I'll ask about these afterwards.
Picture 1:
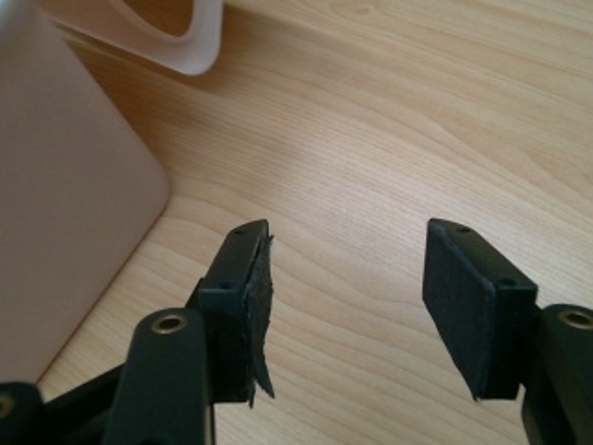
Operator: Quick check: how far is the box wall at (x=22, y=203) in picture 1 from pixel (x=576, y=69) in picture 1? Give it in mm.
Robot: Approx. 297 mm
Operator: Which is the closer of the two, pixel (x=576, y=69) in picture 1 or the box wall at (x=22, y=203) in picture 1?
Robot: The box wall at (x=22, y=203) in picture 1
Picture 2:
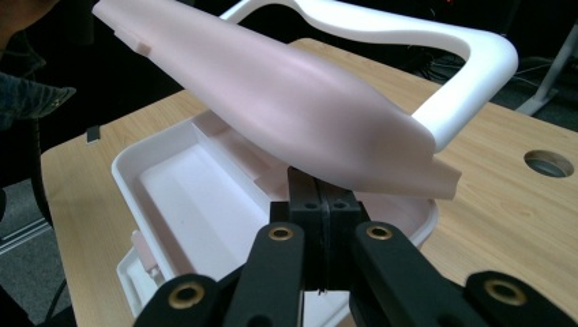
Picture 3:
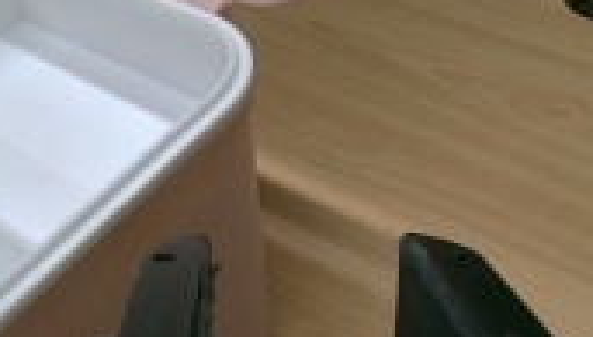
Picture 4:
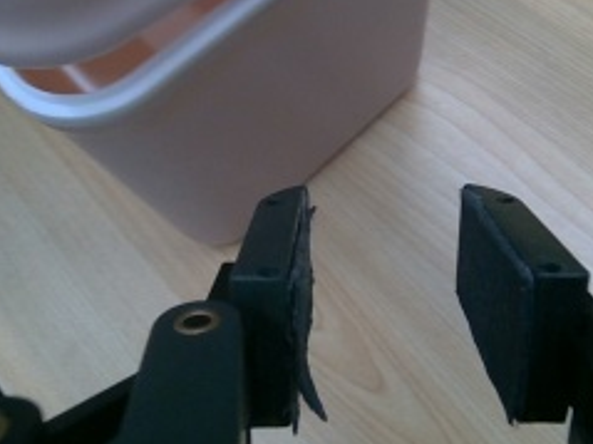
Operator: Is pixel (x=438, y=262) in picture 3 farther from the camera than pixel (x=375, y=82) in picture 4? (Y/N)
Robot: N
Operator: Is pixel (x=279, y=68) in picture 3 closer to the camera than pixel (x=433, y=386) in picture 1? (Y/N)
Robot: N
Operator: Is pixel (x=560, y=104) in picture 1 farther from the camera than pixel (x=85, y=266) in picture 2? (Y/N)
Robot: N
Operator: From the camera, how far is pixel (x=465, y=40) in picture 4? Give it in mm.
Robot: Approx. 276 mm
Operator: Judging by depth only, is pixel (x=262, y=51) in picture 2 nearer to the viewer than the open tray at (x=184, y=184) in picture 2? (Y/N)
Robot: Y
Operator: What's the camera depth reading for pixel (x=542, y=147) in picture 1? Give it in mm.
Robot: Approx. 220 mm
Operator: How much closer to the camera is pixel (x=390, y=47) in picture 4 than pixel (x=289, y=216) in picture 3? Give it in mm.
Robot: 103 mm
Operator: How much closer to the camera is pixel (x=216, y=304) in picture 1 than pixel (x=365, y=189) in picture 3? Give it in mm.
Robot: 257 mm
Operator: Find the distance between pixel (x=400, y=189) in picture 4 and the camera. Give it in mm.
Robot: Approx. 253 mm
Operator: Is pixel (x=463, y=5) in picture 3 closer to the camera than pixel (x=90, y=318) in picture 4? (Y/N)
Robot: N
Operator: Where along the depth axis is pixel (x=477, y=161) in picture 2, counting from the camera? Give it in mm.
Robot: Approx. 379 mm
